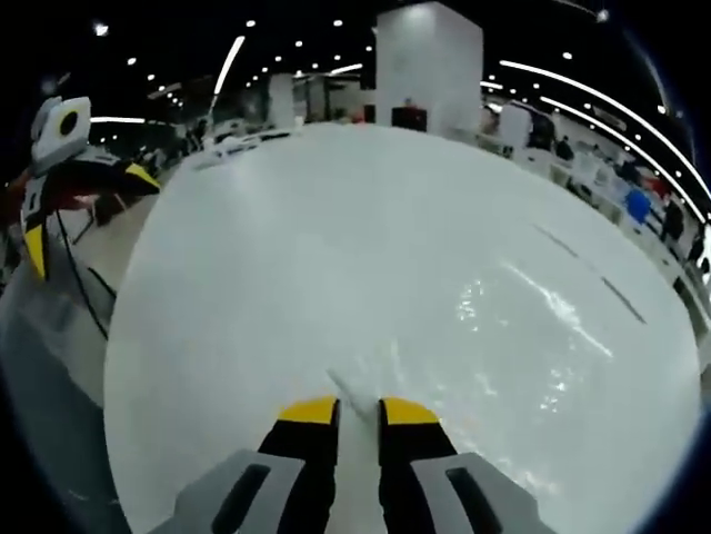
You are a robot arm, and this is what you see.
Give the depth of the point at (437, 148) relative to the camera. Measure in m. Answer: 0.679 m
Quick one: depth of the point at (228, 286) in m? Answer: 0.192 m
Depth of the point at (446, 450) from the viewer in m? Answer: 0.057 m
is the point at (221, 189) more distant from the lens than the point at (184, 134)
(yes/no) Answer: No
Along the optical axis, what's the offset from the point at (497, 457) to the point at (444, 229) in m? Answer: 0.172 m
